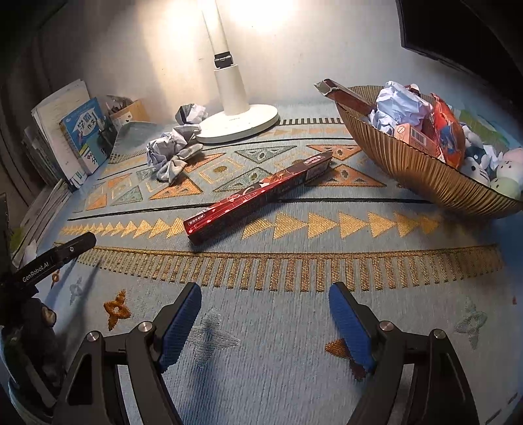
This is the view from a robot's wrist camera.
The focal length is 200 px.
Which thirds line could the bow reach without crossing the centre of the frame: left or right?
left
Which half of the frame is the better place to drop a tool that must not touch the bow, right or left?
right
